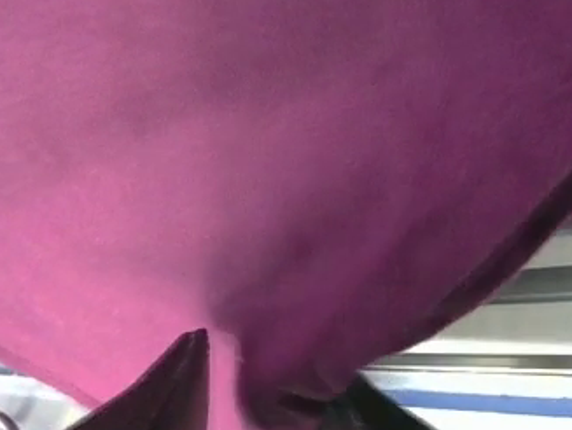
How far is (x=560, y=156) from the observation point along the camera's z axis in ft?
0.251

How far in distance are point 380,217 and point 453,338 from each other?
0.045 metres

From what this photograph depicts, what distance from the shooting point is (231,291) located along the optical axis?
135 mm

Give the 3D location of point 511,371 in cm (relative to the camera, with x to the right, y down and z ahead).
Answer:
(4.5, 3.2, 13.8)

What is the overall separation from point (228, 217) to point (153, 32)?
3.9cm

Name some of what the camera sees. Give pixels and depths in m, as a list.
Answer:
- cloth (214, 63): 0.085 m

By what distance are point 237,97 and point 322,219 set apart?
25 mm

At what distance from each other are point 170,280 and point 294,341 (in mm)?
30

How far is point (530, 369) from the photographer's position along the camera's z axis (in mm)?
134

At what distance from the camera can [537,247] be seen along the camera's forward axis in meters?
0.089

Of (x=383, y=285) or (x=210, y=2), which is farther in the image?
(x=383, y=285)

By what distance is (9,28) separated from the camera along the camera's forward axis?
0.091 metres

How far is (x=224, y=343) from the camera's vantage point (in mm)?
152

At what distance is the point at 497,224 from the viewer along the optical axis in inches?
3.45

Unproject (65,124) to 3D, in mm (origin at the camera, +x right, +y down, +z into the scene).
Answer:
(-35, -14, 108)

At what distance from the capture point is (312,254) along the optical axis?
0.113 metres

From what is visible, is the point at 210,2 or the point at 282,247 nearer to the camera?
the point at 210,2

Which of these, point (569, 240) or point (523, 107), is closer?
point (523, 107)
